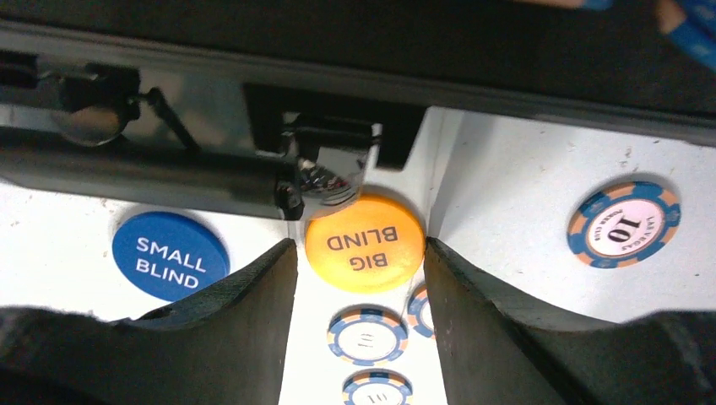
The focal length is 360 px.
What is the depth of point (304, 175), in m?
0.10
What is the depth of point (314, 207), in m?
0.11
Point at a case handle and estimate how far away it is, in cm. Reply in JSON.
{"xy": [152, 173], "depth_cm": 11.1}
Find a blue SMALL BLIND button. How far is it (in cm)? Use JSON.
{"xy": [170, 255], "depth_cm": 15.3}
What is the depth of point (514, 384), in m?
0.06
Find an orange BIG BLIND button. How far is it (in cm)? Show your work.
Location: (365, 243)
Endpoints: (316, 273), (418, 221)
Size in pixels = sqrt((418 - 316)^2 + (273 - 221)^2) = 114 px
Real size ≈ 4.6 cm
Distance = focal length * real size / size in pixels = 360 * 4.6 / 114 = 14.5 cm
